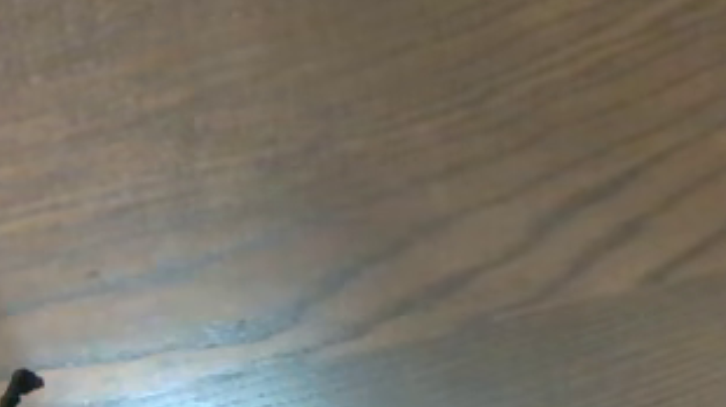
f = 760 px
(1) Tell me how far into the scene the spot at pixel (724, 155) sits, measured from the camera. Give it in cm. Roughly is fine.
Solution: Close to 31 centimetres.
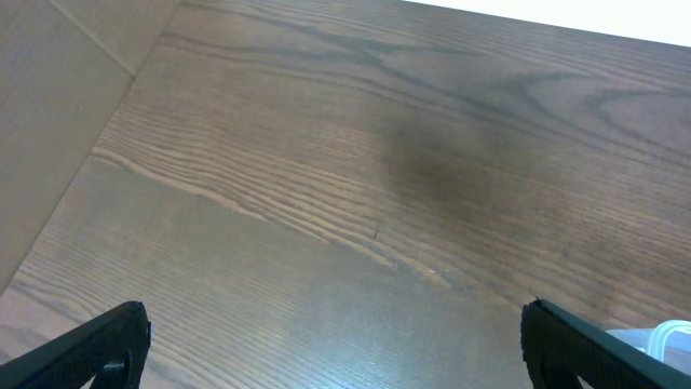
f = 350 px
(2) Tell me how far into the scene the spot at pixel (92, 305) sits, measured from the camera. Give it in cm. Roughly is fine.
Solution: Close to 42 centimetres.
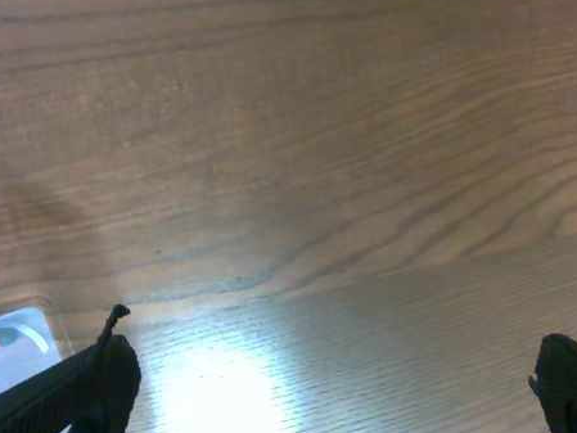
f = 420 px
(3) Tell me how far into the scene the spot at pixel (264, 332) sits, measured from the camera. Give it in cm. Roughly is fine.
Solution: Close to 32 centimetres.
